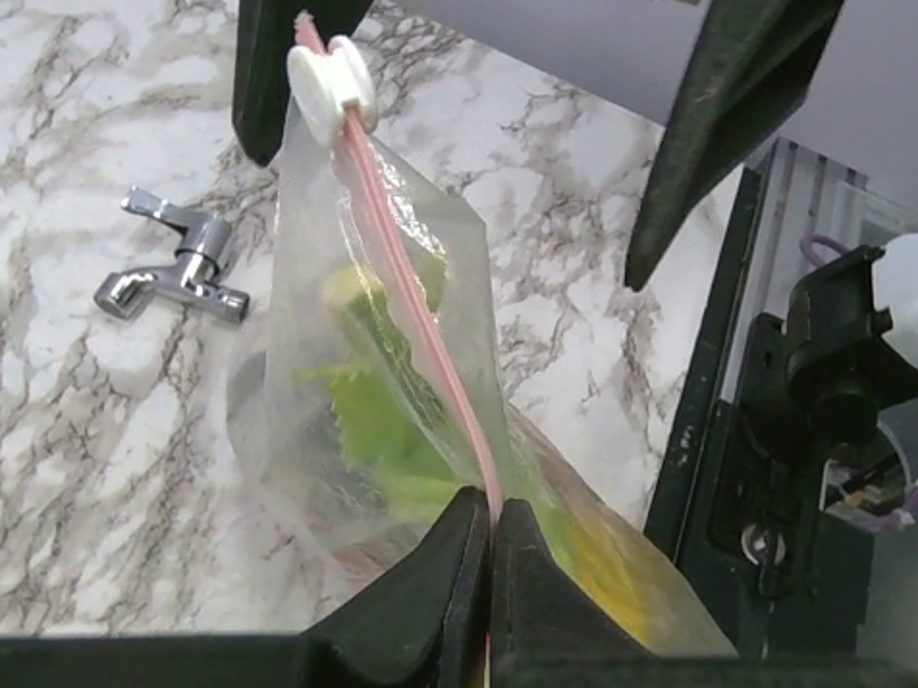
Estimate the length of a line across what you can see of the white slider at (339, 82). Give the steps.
Actual span ≈ 1.5 cm
Edge pixels: (298, 103), (367, 69)
Span in pixels = √((367 − 298)² + (103 − 69)²) = 77 px
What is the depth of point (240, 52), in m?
0.17
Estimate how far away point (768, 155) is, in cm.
68.4
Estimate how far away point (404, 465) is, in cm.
16.8
